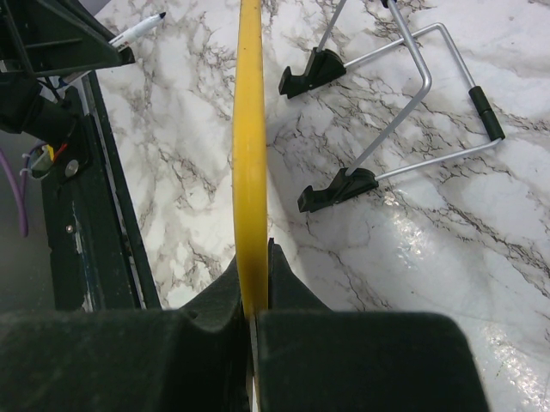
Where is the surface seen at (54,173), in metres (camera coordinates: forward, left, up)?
(0.544, 0.363, 0.056)

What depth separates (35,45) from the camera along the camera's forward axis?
0.281 metres

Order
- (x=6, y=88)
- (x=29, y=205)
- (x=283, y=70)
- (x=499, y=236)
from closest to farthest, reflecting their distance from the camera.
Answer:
(x=499, y=236) < (x=283, y=70) < (x=6, y=88) < (x=29, y=205)

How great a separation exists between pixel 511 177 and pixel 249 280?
275mm

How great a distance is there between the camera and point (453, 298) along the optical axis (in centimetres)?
25.9

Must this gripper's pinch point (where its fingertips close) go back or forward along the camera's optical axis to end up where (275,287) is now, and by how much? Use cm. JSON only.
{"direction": "back", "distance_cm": 5.5}

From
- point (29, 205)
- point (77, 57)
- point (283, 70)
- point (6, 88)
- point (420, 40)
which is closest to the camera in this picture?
point (77, 57)

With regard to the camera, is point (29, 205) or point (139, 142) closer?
point (139, 142)

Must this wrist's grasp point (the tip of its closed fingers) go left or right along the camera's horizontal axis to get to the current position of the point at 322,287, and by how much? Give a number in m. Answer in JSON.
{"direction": "right", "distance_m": 0.047}

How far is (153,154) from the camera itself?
460mm

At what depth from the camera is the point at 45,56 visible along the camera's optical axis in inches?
11.39

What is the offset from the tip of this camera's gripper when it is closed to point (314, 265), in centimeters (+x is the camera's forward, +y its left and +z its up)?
(16.6, -4.1, -3.4)

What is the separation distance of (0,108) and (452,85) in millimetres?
547

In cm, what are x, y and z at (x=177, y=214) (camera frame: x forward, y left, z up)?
(40.7, 12.1, -0.8)

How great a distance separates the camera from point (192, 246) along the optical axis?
383 mm

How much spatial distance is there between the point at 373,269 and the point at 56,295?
1.379ft

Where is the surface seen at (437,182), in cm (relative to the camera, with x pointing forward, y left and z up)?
(29.1, -13.9, 2.2)

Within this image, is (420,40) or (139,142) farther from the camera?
(139,142)

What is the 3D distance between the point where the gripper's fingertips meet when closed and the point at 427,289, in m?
0.180

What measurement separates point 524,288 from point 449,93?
0.179 meters

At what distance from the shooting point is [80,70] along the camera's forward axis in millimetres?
291

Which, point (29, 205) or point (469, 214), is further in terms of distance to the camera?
point (29, 205)

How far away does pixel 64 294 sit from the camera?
0.446 m

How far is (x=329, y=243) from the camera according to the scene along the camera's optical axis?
31.6cm

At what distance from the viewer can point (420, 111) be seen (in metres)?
0.316

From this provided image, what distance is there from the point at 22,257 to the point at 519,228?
2.077 feet

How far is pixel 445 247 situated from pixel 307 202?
121 millimetres
